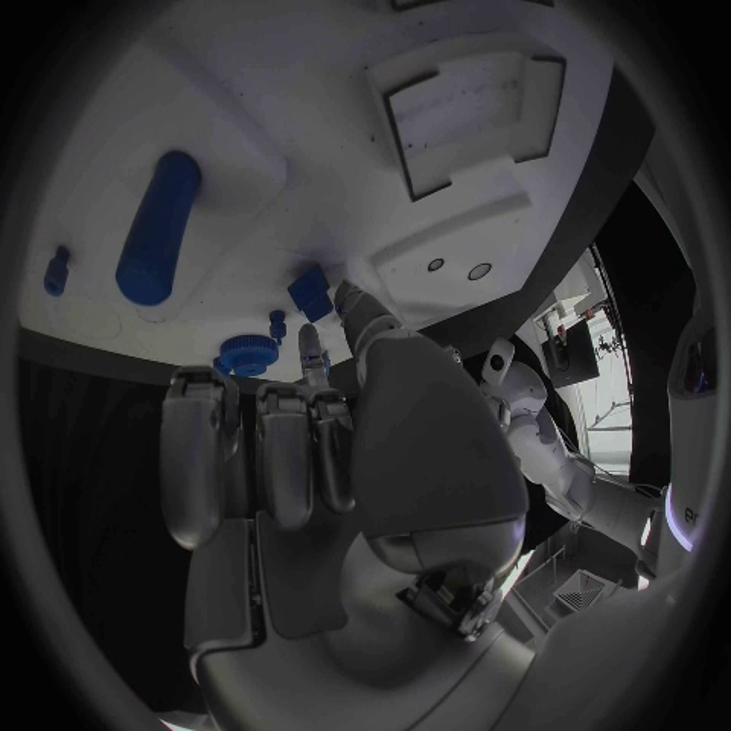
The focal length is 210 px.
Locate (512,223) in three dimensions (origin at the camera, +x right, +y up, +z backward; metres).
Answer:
(0.104, 0.078, -0.104)

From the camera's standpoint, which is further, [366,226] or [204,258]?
[366,226]

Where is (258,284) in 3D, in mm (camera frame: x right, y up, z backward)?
(-69, 43, -123)

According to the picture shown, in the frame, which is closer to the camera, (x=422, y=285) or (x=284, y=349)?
(x=422, y=285)

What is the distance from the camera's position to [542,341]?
124.5cm

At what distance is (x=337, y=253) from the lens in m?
0.120

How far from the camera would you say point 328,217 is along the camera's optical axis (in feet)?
0.310

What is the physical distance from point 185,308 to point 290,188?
10.7 cm

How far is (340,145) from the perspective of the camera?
0.208ft

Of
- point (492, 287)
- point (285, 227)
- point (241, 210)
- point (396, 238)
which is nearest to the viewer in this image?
point (241, 210)

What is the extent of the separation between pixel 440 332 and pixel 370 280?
20.4 cm

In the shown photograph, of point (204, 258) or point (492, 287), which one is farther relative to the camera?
point (492, 287)

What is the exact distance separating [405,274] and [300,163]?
0.312 feet

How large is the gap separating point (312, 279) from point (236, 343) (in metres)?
0.101

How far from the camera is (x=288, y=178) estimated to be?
0.071 meters

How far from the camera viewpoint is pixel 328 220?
3.78 inches

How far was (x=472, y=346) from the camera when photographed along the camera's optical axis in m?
0.468

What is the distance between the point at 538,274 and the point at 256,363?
1.116 feet

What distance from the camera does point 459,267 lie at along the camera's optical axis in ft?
0.469

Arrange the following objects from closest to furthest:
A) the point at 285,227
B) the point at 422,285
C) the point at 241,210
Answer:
the point at 241,210
the point at 285,227
the point at 422,285

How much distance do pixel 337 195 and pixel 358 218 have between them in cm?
1.8

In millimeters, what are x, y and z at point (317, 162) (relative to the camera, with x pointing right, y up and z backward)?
(-18, 67, -68)

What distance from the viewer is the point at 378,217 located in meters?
0.101
